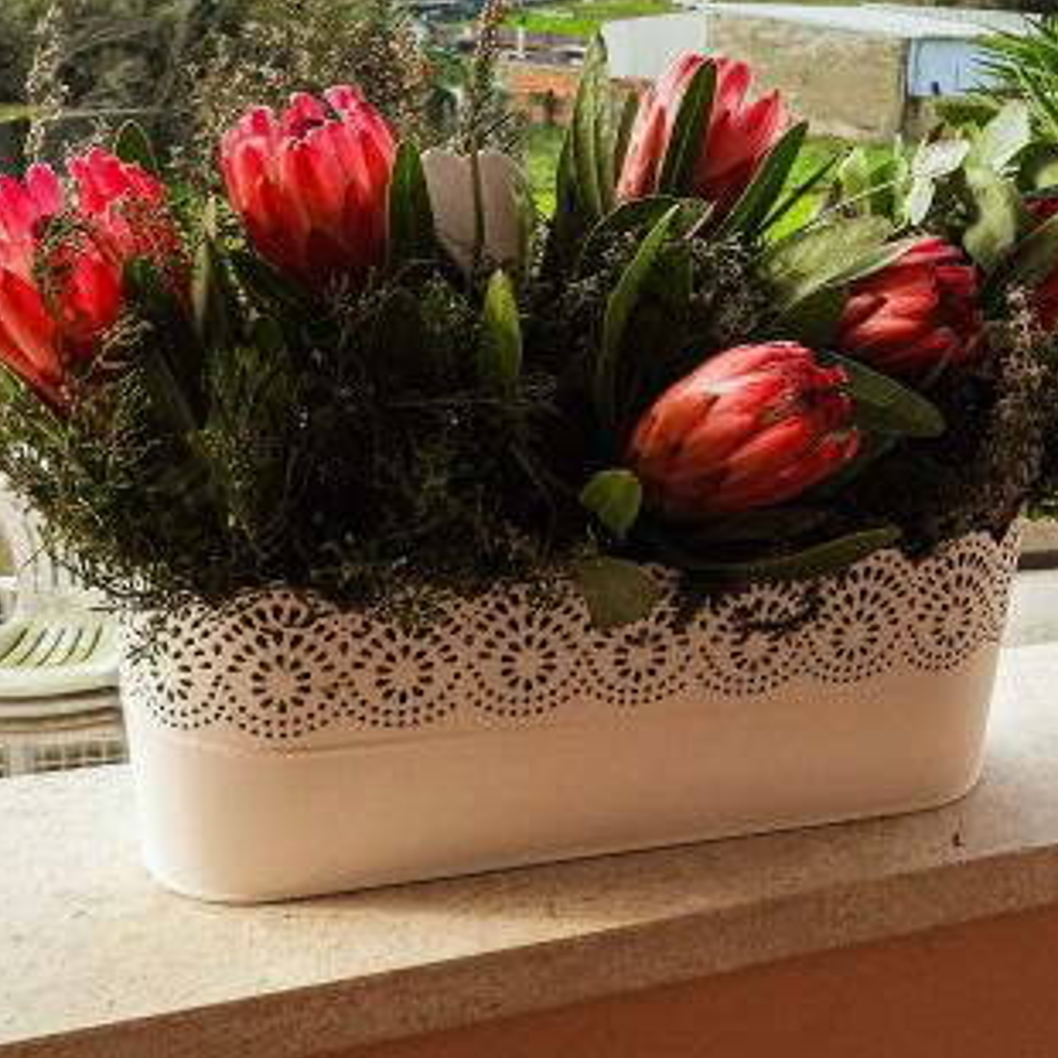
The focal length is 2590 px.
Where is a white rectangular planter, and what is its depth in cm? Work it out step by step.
Pixel: (551, 725)
Opposite edges: (134, 773), (994, 670)
Span in the image = √((994 − 134)² + (773 − 670)²) = 866 px
True span ≈ 39.4 cm
Depth = focal length × true span ÷ span in the image = 2590 × 39.4 ÷ 866 = 117.8 cm
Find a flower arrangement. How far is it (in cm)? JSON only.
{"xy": [547, 349], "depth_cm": 113.9}
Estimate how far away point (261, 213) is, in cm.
110.9
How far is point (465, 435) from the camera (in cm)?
110.4
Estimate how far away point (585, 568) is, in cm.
110.9
